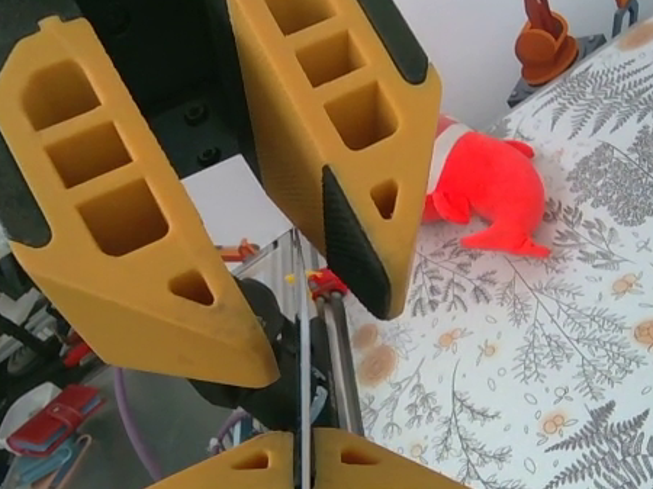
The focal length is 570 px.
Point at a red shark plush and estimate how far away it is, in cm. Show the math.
Pixel: (489, 177)
Opposite edges: (438, 185), (544, 200)
Apparent size = √((544 − 438)² + (200 − 185)²) = 107 px
Actual size ≈ 8.8 cm
Depth = focal length × actual size / apparent size = 570 × 8.8 / 107 = 46.9 cm
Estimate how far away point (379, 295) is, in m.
0.10
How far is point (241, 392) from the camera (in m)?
0.45
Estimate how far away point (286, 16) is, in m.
0.10
